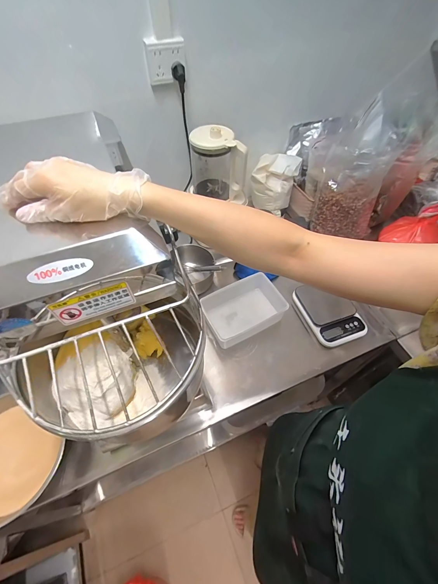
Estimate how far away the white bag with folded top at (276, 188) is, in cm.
98.6
